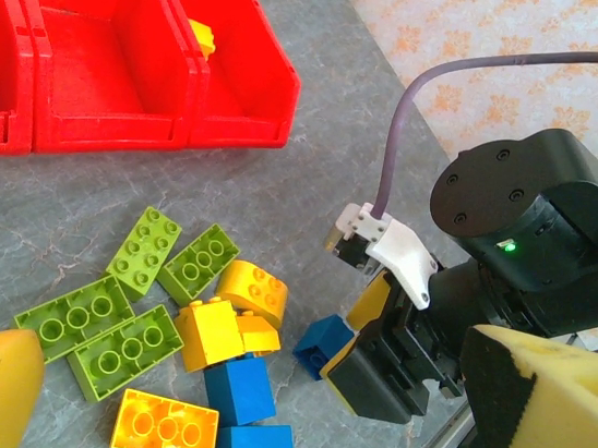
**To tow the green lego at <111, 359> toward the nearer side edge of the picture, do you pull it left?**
yes

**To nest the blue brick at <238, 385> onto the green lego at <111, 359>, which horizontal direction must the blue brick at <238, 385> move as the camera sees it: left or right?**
left

